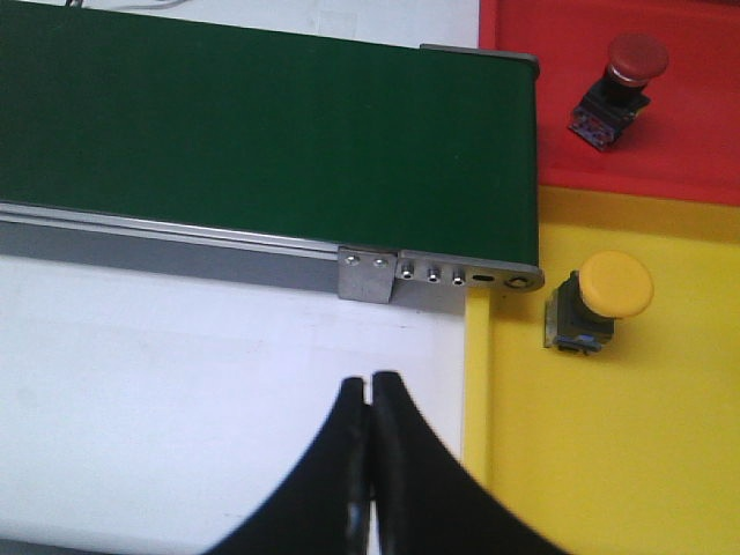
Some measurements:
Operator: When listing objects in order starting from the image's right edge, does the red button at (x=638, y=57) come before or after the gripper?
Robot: before
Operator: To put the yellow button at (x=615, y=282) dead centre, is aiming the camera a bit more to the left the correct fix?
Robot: no
